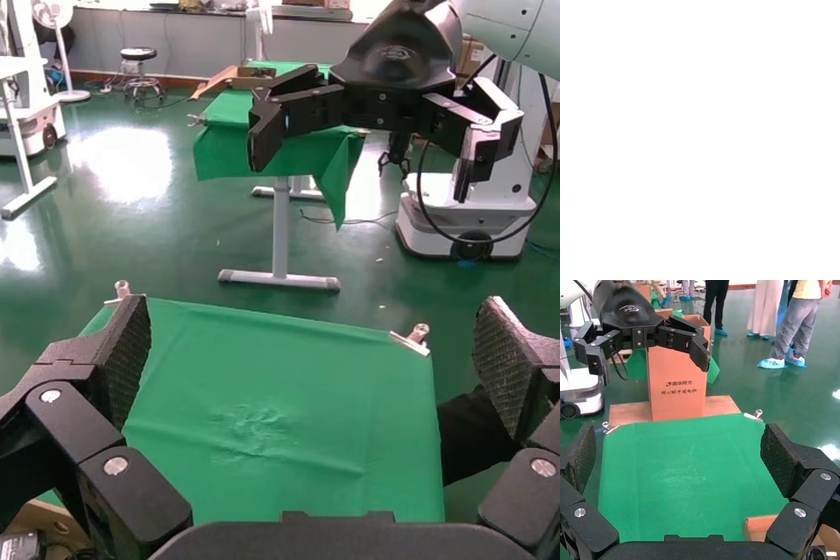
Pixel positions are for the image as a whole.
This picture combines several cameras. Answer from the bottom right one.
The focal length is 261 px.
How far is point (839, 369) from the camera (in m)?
2.707
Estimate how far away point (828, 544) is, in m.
0.563
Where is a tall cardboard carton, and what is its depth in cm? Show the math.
Location: (678, 381)
Opposite edges: (648, 384), (706, 380)
Size in the image = sqrt((706 - 648)**2 + (384 - 380)**2) = 58 px
Physical size ~ 40.3 cm
Depth = focal length * physical size / size in the image = 261 * 40.3 / 58 = 181.3 cm
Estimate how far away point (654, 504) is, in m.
0.689
